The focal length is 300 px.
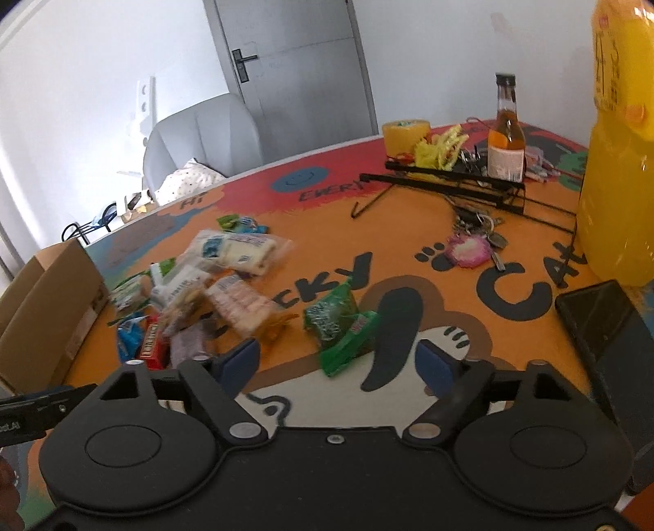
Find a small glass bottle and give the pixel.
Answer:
(506,135)

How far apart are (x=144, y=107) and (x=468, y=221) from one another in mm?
2074

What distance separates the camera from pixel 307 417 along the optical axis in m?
0.183

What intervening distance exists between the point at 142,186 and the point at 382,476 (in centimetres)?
206.2

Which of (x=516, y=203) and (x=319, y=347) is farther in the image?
(x=516, y=203)

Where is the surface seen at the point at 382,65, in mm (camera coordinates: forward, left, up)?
(1420, -262, 1141)

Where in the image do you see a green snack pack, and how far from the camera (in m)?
(339, 326), 0.200 m

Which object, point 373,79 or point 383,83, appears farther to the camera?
point 373,79

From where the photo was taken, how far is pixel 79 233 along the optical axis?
1.840 m

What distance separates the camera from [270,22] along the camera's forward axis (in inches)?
54.95

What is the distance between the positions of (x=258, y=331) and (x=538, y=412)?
19.8cm

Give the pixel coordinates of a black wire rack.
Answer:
(449, 184)

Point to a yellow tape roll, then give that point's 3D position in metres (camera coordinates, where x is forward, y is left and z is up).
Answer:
(404, 135), at (0.439, -0.108, 0.211)

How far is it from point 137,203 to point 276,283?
6.178 feet

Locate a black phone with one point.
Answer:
(604, 322)

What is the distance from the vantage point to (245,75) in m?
1.585

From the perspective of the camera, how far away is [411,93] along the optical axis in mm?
1239

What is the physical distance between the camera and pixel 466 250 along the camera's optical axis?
26.5 cm

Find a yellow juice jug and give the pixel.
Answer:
(617, 163)

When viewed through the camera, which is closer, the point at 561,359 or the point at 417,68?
the point at 561,359

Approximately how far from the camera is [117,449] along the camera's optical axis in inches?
1.60

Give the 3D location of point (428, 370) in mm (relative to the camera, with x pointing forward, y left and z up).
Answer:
(110, -36, -39)

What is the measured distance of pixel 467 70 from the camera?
75.3 centimetres
